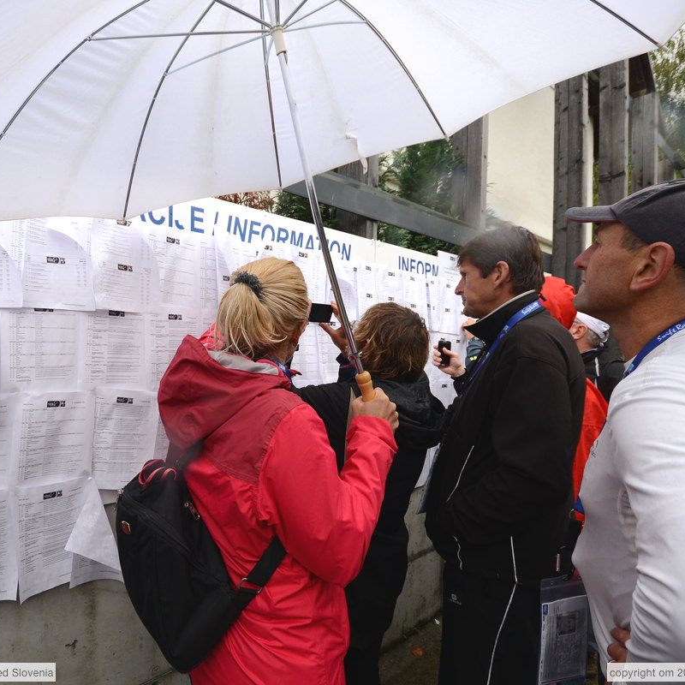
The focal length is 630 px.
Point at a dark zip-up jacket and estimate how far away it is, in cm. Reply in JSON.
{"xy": [510, 451], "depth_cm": 130.4}
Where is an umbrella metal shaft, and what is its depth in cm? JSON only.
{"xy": [315, 201], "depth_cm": 124.8}
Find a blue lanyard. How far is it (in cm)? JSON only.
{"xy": [670, 334], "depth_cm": 92.7}
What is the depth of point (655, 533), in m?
0.740
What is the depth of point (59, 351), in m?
1.411
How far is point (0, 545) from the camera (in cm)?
132.8
